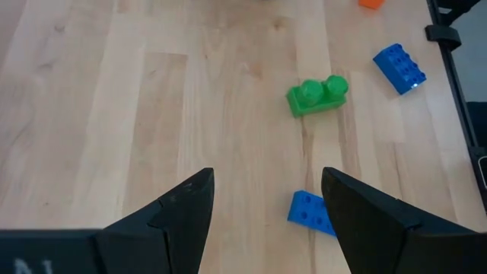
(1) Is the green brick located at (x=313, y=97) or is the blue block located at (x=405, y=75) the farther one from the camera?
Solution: the blue block
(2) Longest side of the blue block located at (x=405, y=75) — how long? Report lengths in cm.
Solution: 6.3 cm
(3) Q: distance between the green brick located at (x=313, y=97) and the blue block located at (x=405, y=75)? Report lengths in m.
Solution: 0.147 m
